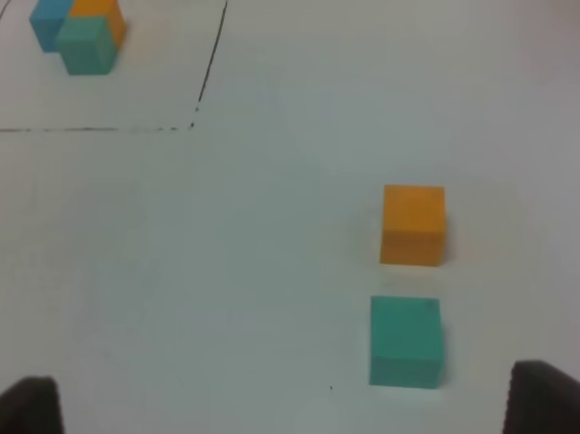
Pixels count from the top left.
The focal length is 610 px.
The separation between the fingertips and the orange block at column 414, row 227 measures 0.306 metres.
The Euclidean distance from the gripper fingertips to the teal-green cube at column 408, row 346 is 0.251 metres.
